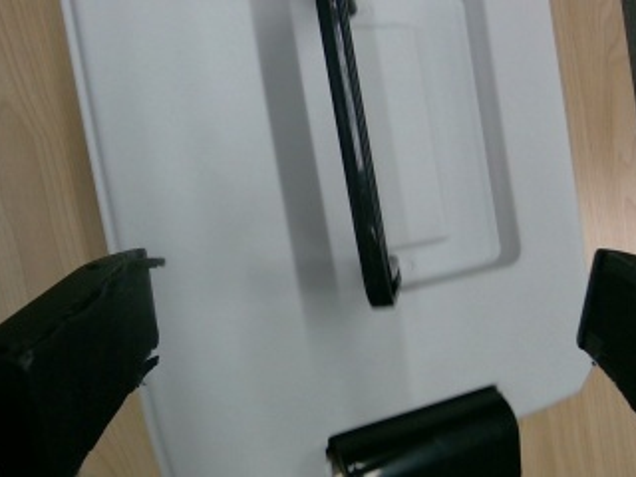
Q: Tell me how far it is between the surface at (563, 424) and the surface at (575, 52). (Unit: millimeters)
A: 306mm.
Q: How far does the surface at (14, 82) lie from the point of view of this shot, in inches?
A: 9.8in.
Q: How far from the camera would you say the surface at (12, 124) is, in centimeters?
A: 25.0cm.
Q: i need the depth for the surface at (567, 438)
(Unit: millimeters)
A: 348mm.
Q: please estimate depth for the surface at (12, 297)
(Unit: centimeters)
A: 25.0cm.
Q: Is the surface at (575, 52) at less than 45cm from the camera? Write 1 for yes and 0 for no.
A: 1
